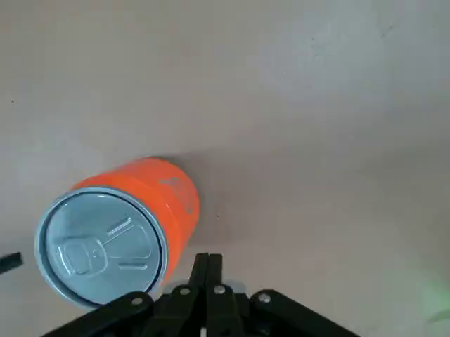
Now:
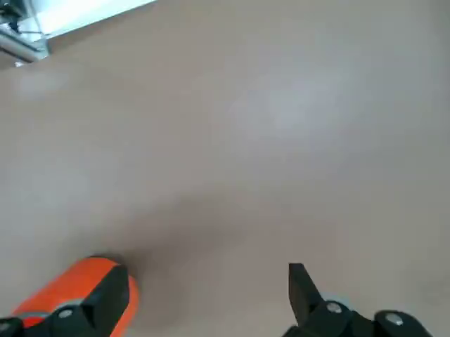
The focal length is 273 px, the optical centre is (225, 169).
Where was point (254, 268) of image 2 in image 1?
[352, 168]
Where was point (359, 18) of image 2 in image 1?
out of view
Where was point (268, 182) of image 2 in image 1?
[373, 54]
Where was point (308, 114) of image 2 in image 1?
out of view
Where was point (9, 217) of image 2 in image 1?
[52, 117]
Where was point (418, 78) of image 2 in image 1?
out of view
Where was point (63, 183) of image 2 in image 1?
[113, 69]
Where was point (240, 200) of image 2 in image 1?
[337, 79]
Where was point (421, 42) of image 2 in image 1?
out of view
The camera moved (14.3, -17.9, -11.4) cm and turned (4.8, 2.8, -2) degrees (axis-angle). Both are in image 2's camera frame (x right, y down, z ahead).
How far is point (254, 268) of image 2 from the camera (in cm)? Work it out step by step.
In image 1: (352, 168)
Lens distortion: small
Corrected for the turn = (352, 168) rotated by (-4.8, -2.8, 2) degrees = (336, 195)
Parallax in x = 336 - 254 = 82 px
Pixels from centre = 336 - 225 = 111 px
Depth = (focal length * move right - pixels from centre * move ahead) / parallax = (273 * 14.3 - 111 * (-11.4)) / 82 = (3903.9 - (-1265.4)) / 82 = 5169.3 / 82 = 63.0 cm
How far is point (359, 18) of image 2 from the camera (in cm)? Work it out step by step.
In image 1: out of view, so can't triangulate
Depth ~ 57.4 cm
